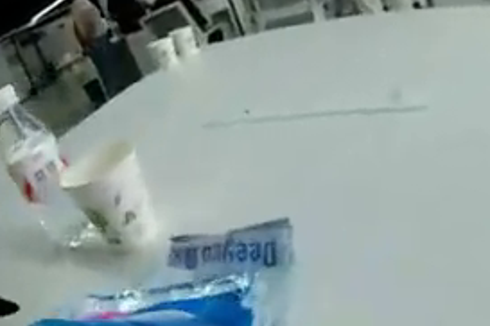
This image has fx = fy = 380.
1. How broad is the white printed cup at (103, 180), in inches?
2.2 in
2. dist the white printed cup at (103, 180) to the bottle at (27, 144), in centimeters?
10.3 cm
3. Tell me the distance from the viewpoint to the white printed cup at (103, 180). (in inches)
11.1 in
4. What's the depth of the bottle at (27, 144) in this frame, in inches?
12.3 in
